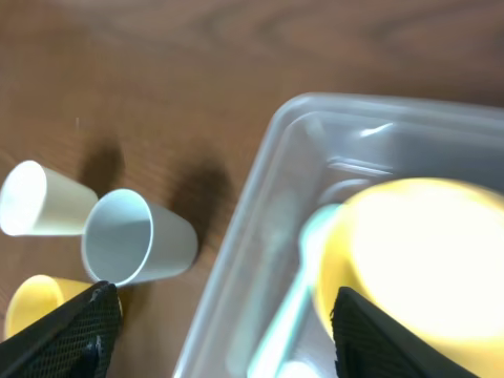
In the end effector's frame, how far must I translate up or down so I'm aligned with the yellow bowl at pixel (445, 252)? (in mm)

Move the gripper 45 mm down.

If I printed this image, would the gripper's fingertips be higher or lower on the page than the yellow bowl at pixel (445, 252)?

In the image, the gripper's fingertips appear lower than the yellow bowl at pixel (445, 252).

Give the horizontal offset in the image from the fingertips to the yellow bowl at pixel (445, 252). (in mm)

131 mm right or so.

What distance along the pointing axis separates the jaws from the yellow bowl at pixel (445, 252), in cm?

9.3 cm from the fingertips.

